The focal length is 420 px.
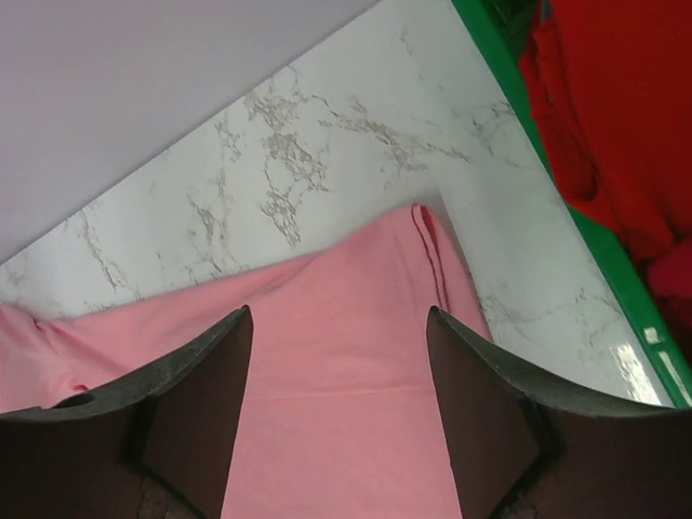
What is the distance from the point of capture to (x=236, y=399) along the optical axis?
126 millimetres

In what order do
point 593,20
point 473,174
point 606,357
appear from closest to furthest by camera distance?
point 593,20
point 606,357
point 473,174

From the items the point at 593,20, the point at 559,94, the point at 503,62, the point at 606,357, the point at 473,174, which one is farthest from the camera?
the point at 473,174

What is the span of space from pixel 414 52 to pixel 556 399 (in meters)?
0.267

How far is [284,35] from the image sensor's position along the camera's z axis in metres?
0.301

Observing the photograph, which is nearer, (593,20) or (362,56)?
(593,20)

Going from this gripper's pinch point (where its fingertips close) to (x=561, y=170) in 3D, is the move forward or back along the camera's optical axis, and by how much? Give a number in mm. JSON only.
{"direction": "forward", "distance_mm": 25}

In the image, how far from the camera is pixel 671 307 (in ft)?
0.574

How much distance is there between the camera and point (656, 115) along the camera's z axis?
0.141 metres

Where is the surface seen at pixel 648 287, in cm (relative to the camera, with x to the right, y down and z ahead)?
(12.8, 1.1, 17.6)

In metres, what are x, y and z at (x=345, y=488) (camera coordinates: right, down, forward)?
(0.001, 0.167, 0.308)

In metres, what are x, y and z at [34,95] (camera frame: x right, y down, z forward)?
(-0.212, -0.113, 0.285)

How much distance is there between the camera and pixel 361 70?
301mm

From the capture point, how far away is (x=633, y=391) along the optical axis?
0.226m

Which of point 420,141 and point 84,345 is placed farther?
point 84,345

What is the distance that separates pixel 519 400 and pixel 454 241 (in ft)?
0.672

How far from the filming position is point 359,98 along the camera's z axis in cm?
30.2

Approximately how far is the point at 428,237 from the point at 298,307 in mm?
116

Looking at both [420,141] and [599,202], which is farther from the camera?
[420,141]

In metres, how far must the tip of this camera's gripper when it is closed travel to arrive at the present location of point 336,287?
0.162

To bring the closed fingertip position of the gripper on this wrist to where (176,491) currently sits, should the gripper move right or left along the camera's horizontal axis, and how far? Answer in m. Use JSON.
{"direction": "left", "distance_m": 0.031}

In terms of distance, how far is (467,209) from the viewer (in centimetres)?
26.7

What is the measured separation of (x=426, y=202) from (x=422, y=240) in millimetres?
25

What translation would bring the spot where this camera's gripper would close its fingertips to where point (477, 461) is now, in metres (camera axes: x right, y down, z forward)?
(0.032, 0.025, -0.053)

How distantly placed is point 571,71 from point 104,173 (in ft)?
1.345

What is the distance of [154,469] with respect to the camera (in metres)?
0.074

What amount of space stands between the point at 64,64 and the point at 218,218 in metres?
0.150
